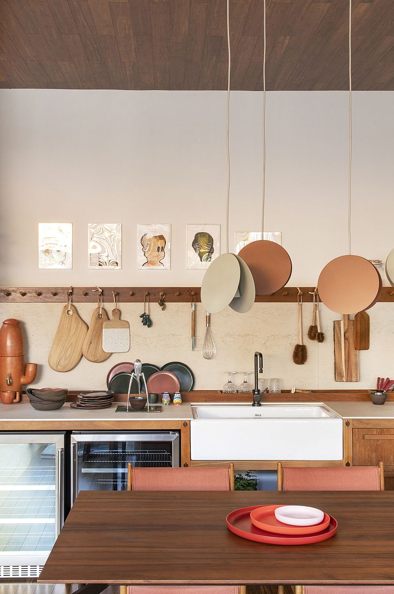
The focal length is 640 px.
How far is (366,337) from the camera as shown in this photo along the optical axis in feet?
15.1

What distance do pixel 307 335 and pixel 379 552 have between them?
2551mm

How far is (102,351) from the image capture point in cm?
452

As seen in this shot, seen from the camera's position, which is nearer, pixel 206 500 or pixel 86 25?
pixel 206 500

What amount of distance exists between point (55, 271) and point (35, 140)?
0.96 m

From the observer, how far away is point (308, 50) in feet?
12.7

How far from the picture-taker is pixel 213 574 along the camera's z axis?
1.93 meters

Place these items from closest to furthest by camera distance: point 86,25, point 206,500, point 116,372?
point 206,500 → point 86,25 → point 116,372

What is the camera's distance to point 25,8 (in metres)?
3.24

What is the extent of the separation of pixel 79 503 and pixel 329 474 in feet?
3.81

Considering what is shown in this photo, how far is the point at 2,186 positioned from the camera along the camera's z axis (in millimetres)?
4558

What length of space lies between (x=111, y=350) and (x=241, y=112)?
6.45 ft

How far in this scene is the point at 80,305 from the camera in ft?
14.9

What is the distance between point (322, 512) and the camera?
2468mm

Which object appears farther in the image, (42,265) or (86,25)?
(42,265)

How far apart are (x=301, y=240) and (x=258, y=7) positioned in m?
1.84

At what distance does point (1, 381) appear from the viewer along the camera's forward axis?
4.33 m

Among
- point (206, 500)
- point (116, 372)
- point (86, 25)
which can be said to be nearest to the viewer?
point (206, 500)

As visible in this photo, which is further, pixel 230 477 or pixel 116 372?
pixel 116 372

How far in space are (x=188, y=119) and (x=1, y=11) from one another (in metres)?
1.68

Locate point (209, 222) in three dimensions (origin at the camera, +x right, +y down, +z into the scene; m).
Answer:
(0.09, -0.54, 4.66)

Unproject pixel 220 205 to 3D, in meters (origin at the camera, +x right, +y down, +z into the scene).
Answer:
(0.17, -0.67, 4.66)

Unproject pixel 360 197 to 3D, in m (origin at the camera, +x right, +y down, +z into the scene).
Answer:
(1.19, -0.73, 4.73)
